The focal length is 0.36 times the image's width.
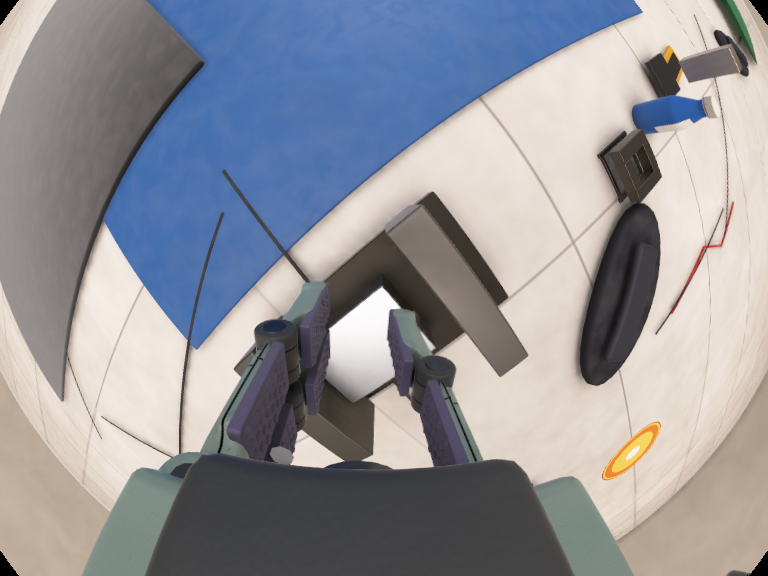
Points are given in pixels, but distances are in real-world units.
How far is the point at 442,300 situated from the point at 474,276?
0.103ft

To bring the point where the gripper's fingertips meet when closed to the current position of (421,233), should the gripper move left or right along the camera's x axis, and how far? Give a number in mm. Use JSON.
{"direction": "right", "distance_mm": 39}

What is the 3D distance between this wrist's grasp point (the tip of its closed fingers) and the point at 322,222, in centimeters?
26.3

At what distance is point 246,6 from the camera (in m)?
0.241

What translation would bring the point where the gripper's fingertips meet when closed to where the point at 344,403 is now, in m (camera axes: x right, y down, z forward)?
(-0.033, 0.106, 0.167)

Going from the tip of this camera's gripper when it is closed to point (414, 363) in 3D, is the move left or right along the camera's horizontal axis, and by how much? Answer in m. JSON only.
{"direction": "right", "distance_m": 0.024}

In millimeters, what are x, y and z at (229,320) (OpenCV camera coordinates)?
(-246, 52, 399)

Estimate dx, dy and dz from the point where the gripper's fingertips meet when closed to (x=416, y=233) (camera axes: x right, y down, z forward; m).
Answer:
(0.036, -0.064, 0.071)

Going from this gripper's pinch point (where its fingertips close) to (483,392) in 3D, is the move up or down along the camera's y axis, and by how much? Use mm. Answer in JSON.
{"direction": "down", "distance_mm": 156}

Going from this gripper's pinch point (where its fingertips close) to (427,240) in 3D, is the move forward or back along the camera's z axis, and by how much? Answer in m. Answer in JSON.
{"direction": "forward", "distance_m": 0.072}

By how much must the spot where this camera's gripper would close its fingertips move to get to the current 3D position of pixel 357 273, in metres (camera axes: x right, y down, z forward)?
(-0.018, -0.041, 0.184)

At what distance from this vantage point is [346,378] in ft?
0.974

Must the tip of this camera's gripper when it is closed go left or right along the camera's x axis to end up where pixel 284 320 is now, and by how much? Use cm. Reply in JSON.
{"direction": "left", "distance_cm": 2.3}

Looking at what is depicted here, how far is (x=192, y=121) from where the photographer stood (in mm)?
299

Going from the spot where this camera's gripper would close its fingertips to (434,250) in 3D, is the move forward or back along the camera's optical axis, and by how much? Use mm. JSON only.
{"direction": "forward", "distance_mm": 75}

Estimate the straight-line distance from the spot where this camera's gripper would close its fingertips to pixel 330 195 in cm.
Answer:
26.0

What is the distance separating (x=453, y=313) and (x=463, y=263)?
0.041 m

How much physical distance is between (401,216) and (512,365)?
0.168 meters

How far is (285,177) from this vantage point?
0.332m

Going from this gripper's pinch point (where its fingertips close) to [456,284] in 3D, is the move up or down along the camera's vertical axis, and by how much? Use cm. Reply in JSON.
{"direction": "up", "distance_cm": 2.7}
